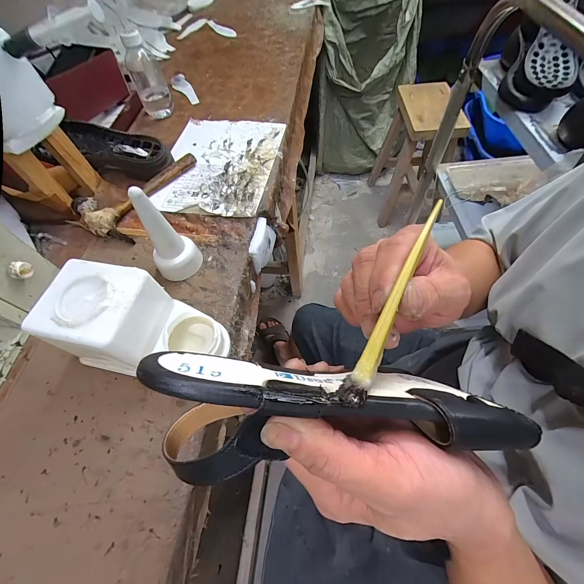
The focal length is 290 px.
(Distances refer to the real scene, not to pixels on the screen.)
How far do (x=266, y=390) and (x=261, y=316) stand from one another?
1.029 m

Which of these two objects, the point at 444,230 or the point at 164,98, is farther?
the point at 444,230

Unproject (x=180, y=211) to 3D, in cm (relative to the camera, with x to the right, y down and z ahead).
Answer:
(-21.0, -15.1, 54.4)

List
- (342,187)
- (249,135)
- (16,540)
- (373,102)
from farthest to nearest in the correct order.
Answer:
(342,187), (373,102), (249,135), (16,540)

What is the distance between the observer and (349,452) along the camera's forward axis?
0.128 metres

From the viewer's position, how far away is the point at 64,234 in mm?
540

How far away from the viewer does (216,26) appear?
101.1cm

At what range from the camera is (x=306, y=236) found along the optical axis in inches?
53.99

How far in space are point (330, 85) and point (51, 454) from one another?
4.786 ft

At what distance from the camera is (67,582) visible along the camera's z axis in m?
0.293

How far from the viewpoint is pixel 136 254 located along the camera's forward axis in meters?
0.504

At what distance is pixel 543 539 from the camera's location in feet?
0.652

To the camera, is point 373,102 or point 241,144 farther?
point 373,102

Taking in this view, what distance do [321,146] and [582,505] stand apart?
4.868ft

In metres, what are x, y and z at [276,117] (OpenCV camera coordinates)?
(-0.036, -0.405, 0.673)

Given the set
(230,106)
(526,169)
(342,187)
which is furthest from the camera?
(342,187)

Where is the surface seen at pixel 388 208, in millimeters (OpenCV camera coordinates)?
(426, -367, 1276)

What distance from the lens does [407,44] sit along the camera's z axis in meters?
1.130

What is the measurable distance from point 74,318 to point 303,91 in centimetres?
83.9

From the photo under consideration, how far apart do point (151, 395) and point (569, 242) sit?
0.468m

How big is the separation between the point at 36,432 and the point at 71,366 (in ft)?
0.278

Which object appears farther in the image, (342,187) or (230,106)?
(342,187)

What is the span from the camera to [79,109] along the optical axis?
0.738 meters
